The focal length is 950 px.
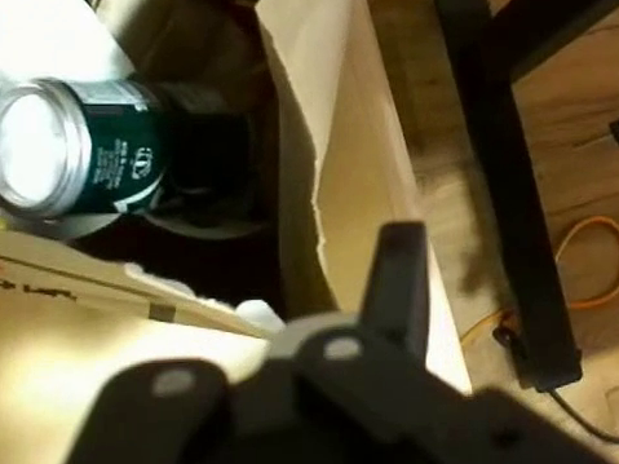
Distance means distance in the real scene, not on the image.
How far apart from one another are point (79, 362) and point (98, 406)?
0.534 metres

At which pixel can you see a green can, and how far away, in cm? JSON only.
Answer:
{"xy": [120, 144], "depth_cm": 40.2}

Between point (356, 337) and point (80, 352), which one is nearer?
point (356, 337)

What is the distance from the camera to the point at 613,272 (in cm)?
151.2

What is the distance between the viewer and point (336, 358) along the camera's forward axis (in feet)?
0.382

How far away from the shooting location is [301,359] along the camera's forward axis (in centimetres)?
11.7

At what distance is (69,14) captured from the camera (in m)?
0.439

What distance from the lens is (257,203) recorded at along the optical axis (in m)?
0.463

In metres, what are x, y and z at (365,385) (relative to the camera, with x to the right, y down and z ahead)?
(0.007, 0.017, 0.110)

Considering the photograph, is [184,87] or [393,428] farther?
[184,87]

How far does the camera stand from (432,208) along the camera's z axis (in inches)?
58.26

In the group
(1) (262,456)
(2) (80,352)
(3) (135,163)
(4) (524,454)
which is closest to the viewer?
(4) (524,454)

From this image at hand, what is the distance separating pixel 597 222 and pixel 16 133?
125.5cm

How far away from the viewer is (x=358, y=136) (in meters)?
0.665

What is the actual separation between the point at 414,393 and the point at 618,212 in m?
1.501

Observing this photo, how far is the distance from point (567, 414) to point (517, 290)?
0.750 feet

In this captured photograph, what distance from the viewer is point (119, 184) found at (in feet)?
1.331

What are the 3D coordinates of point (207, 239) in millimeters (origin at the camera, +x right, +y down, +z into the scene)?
(-43, 3, 444)
